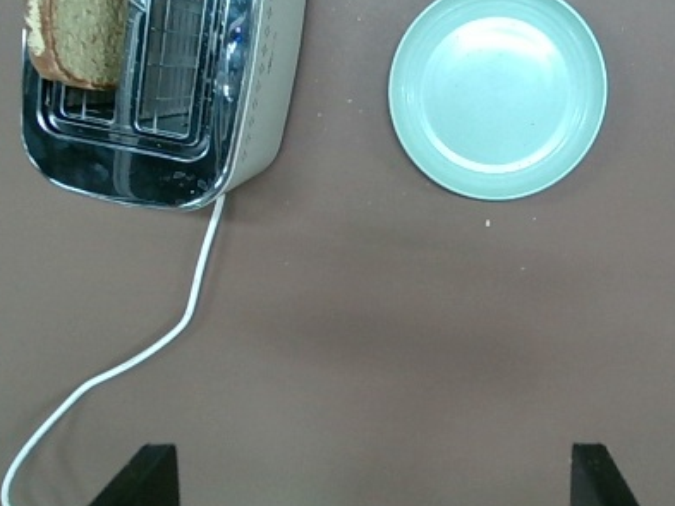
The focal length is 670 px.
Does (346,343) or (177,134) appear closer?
(177,134)

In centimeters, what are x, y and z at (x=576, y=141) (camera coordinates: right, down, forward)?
(22.0, -10.3, 58.7)

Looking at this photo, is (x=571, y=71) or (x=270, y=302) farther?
(x=270, y=302)

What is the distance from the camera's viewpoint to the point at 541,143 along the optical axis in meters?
0.601

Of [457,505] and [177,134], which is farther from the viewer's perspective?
[457,505]

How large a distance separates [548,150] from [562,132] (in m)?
0.020

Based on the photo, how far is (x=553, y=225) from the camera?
2.064 feet

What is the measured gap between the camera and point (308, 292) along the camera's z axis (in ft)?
2.228

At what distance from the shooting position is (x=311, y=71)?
0.620 m

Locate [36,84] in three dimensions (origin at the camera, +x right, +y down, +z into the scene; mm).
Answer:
(-201, -114, 466)

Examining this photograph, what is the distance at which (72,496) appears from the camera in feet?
2.547

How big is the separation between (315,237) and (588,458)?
53.3cm

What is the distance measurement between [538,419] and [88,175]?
488mm

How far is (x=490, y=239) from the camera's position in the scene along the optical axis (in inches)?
25.23

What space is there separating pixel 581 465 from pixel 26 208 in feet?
2.179

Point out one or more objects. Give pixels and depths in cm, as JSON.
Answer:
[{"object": "toaster", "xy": [251, 45], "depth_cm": 44.9}]

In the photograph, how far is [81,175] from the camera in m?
0.483

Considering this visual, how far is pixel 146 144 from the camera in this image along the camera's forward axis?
472 mm
